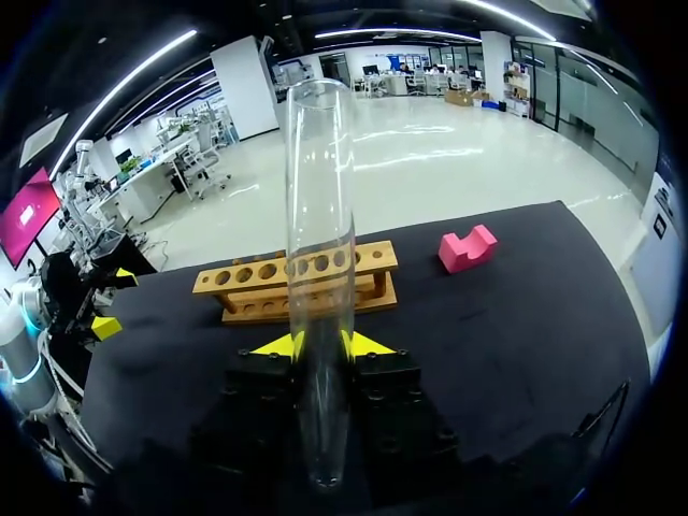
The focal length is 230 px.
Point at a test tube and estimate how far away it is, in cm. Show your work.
Location: (320, 262)
Opposite edges: (288, 286), (354, 285)
Size in pixels = sqrt((354 - 288)^2 + (286 - 285)^2) = 66 px
Physical size ≈ 2.7 cm
Distance from the camera = focal length * physical size / size in pixels = 230 * 2.7 / 66 = 9.4 cm
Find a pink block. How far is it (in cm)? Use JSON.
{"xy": [459, 253], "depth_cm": 26.1}
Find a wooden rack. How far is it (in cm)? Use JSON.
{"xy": [252, 303], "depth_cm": 30.0}
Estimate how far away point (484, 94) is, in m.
3.72
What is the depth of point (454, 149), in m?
2.33
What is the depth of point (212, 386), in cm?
22.7
